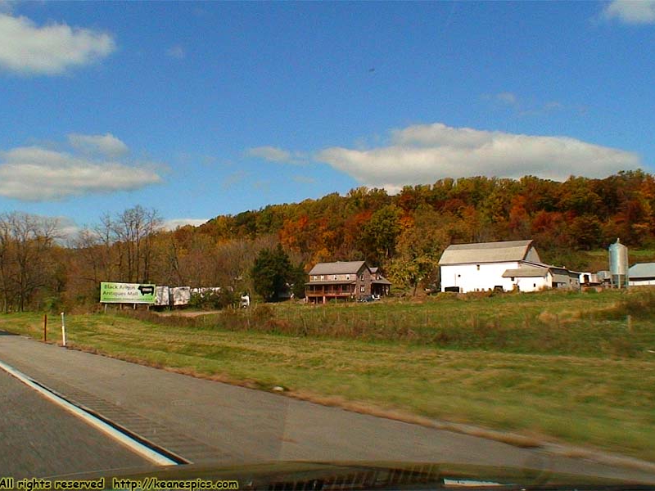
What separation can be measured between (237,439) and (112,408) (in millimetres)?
3742

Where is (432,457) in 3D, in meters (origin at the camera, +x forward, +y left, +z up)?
(7.56, -1.16, -2.35)

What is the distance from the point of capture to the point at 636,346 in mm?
21649

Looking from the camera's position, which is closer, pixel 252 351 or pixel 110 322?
pixel 252 351

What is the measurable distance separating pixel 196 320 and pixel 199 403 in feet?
117

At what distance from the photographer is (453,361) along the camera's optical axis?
2057cm

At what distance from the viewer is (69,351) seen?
1045 inches

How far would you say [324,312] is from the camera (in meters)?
49.8

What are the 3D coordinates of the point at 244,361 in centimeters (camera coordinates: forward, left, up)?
(2251, 272, -379)

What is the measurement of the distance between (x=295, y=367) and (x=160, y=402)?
8.05m

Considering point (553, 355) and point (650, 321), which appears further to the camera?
point (650, 321)

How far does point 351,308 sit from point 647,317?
102ft

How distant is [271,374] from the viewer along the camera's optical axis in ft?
56.0

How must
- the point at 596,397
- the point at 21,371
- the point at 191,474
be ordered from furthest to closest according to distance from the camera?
the point at 21,371 → the point at 596,397 → the point at 191,474

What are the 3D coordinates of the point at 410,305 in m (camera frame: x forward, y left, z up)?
(61.81, -7.50, -5.44)

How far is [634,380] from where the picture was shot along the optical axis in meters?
14.9

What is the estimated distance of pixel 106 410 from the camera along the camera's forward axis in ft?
37.2

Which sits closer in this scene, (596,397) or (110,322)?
(596,397)

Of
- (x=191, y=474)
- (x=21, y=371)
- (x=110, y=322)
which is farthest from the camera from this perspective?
(x=110, y=322)

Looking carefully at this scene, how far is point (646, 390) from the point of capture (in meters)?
13.6

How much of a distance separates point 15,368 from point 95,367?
2111 millimetres

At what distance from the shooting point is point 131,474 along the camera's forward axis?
17.8ft

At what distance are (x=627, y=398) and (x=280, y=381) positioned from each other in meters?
7.13
